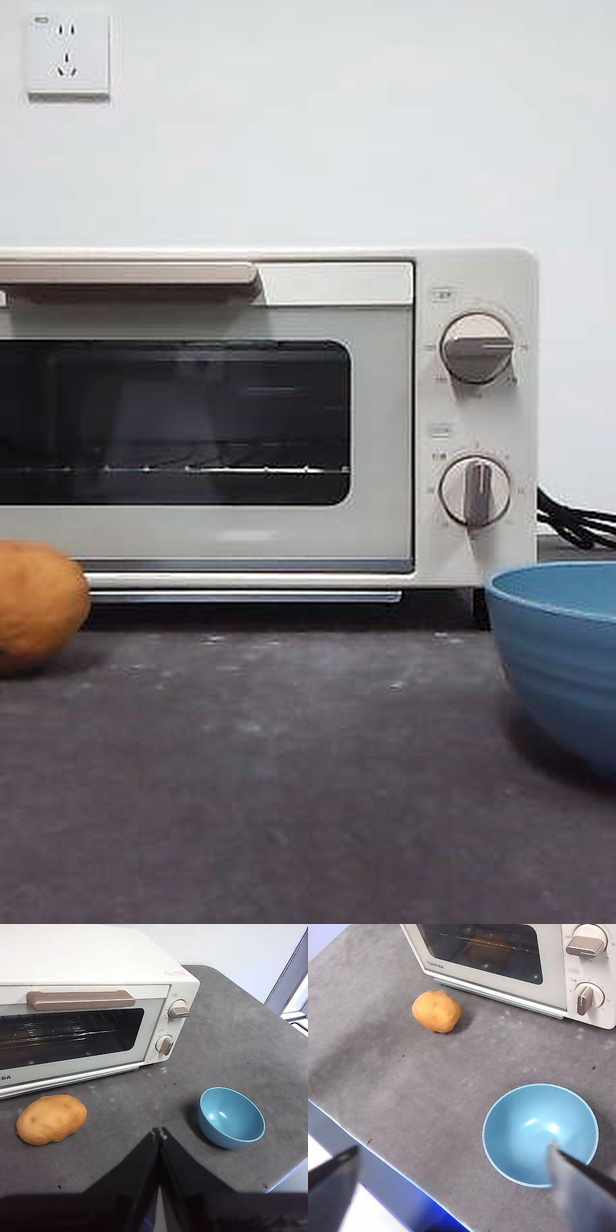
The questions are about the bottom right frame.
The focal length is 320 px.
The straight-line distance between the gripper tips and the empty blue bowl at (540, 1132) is 29 centimetres.
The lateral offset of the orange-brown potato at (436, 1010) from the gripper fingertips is 3 centimetres to the left.
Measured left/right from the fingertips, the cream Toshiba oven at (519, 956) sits 8 centimetres to the right.
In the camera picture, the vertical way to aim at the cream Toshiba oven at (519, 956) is up.
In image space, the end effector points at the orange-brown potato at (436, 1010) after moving up.
